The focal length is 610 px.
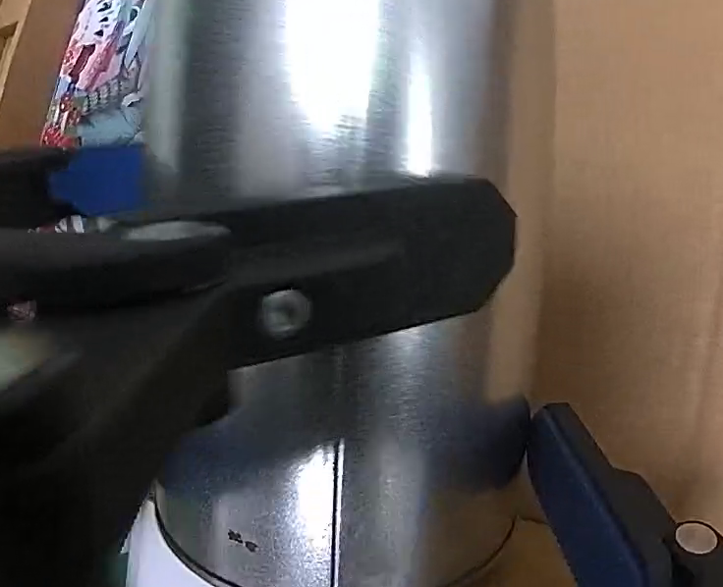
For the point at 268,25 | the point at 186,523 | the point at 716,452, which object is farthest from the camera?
the point at 716,452

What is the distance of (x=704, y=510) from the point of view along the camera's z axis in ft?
0.429

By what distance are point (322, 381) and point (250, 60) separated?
0.164 ft

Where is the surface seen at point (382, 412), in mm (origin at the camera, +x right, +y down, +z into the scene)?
(3, 19, 94)

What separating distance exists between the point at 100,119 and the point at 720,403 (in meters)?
0.226

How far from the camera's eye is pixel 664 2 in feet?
0.476

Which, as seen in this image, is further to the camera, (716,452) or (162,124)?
(716,452)

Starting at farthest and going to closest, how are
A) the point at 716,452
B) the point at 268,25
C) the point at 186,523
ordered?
the point at 716,452
the point at 186,523
the point at 268,25

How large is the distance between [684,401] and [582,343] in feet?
0.105

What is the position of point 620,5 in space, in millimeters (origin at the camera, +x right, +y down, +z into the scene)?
(78, -84, 153)

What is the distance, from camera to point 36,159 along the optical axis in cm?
11.8

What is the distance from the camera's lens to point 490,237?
76 mm

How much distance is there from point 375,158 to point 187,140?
0.102ft

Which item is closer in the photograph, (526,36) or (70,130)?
(526,36)

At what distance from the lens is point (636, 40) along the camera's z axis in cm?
15.0

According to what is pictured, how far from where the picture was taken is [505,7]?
0.089 m

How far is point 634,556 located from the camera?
7.4cm

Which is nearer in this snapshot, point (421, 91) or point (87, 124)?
point (421, 91)

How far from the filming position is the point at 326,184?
0.282 feet

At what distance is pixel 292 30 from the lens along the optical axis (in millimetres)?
83

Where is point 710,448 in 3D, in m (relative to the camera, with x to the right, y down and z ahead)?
(0.088, 0.040, 0.132)

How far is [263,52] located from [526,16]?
45 millimetres
